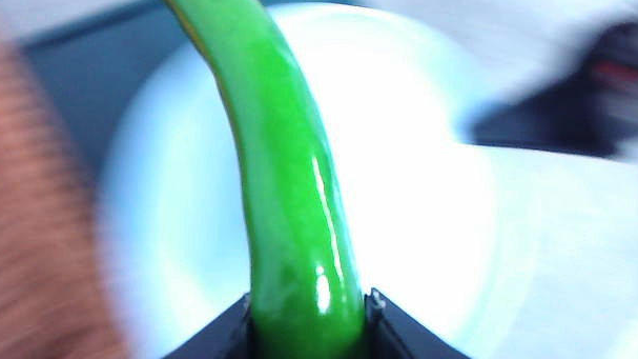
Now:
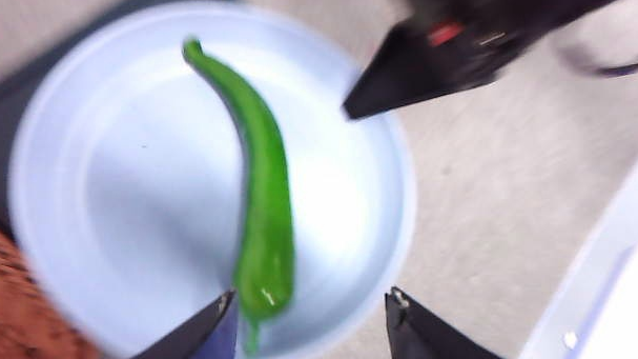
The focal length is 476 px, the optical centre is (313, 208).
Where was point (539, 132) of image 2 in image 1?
[617, 198]
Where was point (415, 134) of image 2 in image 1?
[497, 172]
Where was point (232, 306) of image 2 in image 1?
on the gripper
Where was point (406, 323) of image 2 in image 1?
on the gripper
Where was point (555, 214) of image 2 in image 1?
[618, 285]
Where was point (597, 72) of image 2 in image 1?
out of view
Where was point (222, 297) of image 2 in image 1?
on the gripper
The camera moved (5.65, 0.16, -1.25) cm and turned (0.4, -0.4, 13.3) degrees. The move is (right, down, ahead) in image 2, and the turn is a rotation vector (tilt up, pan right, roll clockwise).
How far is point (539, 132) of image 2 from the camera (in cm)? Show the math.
In image 1: (617, 198)
Lens distortion: small
With the camera's turn undone = (617, 198) rotated by (-0.4, 0.4, -13.3) degrees = (611, 131)
Shift in x = 611 - 539 = 72 px
Pixels from centre = 611 - 313 = 298 px
Depth = (focal length * move right - pixels from centre * move ahead) / shift = (476 * 5.65 - 298 * (-1.25)) / 72 = (2689.4 - (-372.5)) / 72 = 3061.9 / 72 = 42.5 cm
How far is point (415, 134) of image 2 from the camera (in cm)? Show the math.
In image 1: (497, 172)
Lens distortion: small
With the camera's turn undone = (497, 172) rotated by (-0.4, 0.4, -13.3) degrees = (488, 133)
Shift in x = 488 - 415 = 73 px
Pixels from centre = 488 - 313 = 175 px
Depth = (focal length * move right - pixels from centre * move ahead) / shift = (476 * 5.65 - 175 * (-1.25)) / 73 = (2689.4 - (-218.75)) / 73 = 2908.15 / 73 = 39.8 cm
